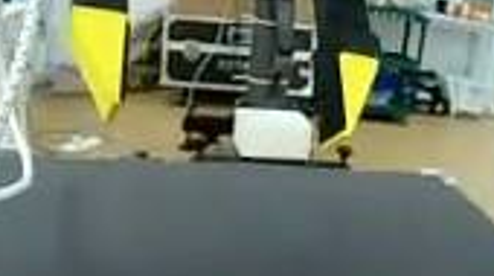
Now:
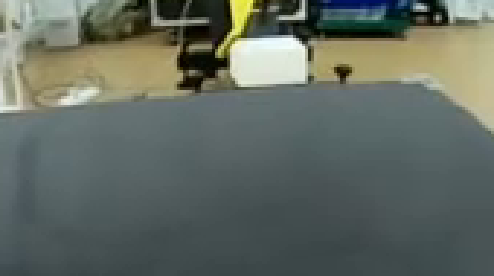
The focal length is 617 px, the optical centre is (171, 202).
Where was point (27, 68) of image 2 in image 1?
[33, 109]
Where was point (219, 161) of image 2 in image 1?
[255, 231]
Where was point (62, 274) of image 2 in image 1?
out of view
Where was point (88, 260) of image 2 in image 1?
out of view
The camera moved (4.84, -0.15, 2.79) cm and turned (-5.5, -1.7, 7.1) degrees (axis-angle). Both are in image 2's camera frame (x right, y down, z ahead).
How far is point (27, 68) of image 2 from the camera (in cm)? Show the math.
Same point in image 1: (33, 109)
Lens distortion: too large to triangulate
Depth by eye ~ 361.7 cm
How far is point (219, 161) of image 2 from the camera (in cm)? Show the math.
Same point in image 1: (255, 231)
Lens distortion: small
Corrected for the turn = (255, 231) rotated by (5.5, 1.7, -7.1) degrees = (273, 160)
Disparity in x = 273 - 219 = 54 px
Pixels from centre = 273 - 171 = 102 px
Depth = (focal length * move right - pixels from centre * move ahead) / disparity = (617 * 4.84 - 102 * 2.79) / 54 = (2986.28 - 284.58) / 54 = 2701.7 / 54 = 50.0 cm
